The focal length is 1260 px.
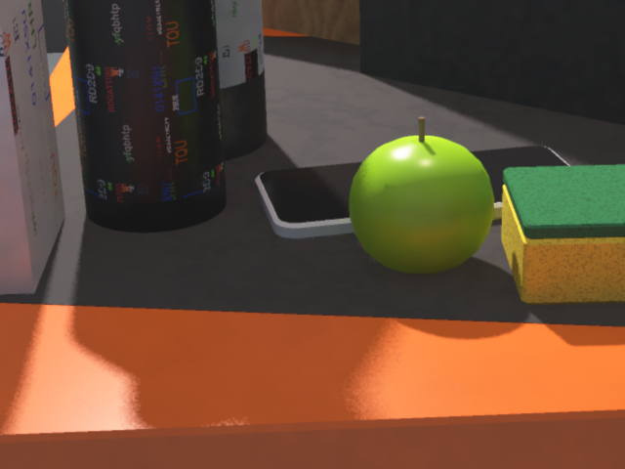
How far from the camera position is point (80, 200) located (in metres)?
0.62

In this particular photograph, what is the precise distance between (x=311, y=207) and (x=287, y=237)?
2.3 centimetres

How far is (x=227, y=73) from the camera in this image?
654 millimetres

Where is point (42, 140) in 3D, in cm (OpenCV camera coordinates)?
(-11.9, -4.1, 55.4)

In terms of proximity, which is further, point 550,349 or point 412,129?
point 412,129

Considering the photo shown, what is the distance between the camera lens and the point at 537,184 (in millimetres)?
528

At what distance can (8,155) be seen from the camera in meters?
0.50

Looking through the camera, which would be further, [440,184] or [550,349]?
[440,184]

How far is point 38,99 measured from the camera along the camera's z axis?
549mm

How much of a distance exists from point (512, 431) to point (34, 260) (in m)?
0.22

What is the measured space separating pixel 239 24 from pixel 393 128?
11.4cm

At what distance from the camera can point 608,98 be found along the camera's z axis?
2.321 feet

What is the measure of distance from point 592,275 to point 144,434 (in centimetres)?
18.8

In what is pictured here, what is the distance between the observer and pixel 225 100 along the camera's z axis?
2.161 ft

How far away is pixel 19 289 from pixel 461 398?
7.73 inches

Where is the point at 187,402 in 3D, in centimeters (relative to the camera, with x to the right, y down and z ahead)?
(-4.4, 5.9, 44.1)

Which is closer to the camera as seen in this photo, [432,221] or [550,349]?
[550,349]

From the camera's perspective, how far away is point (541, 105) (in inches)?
29.05

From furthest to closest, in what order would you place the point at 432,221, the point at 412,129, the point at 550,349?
the point at 412,129
the point at 432,221
the point at 550,349

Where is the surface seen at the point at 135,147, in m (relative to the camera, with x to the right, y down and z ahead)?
(-0.080, -0.039, 0.566)

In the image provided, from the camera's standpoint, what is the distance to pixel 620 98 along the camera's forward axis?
27.66 inches

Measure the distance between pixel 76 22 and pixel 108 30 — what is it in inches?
0.73

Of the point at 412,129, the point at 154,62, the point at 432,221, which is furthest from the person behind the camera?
the point at 412,129
